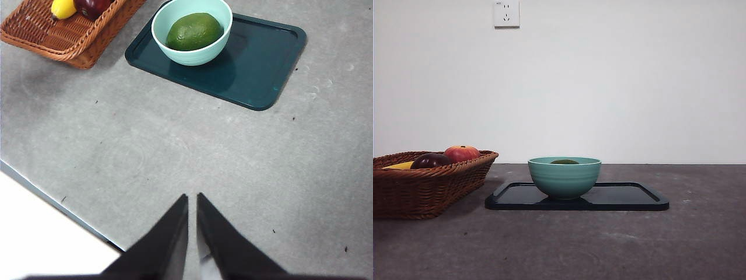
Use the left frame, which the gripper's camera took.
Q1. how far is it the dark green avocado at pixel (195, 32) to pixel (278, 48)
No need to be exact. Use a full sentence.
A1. The distance from the dark green avocado at pixel (195, 32) to pixel (278, 48) is 13 centimeters.

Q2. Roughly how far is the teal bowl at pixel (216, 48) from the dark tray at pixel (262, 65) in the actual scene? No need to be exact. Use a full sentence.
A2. Measured in 3D, the distance from the teal bowl at pixel (216, 48) to the dark tray at pixel (262, 65) is 8 centimeters.

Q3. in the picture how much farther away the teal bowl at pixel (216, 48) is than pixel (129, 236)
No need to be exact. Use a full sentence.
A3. The range offset of the teal bowl at pixel (216, 48) beyond pixel (129, 236) is 5 centimeters.

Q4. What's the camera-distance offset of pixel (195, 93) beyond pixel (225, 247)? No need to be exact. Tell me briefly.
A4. Depth-wise, pixel (195, 93) exceeds pixel (225, 247) by 32 centimeters.

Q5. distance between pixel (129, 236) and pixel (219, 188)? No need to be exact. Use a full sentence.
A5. In the real scene, pixel (129, 236) and pixel (219, 188) are separated by 12 centimeters, point to point.

